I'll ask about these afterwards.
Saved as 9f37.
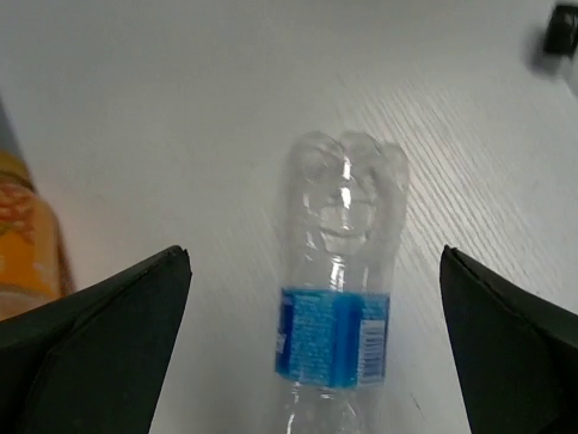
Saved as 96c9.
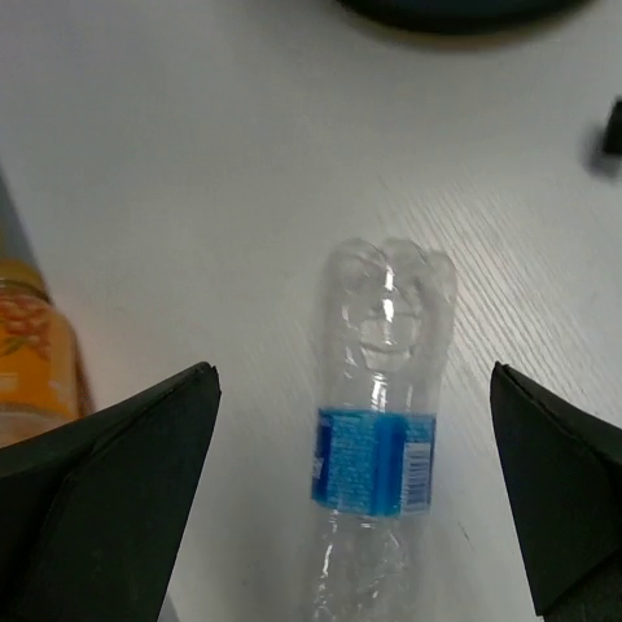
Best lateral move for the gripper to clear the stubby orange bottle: right.
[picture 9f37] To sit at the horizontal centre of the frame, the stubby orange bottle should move right.
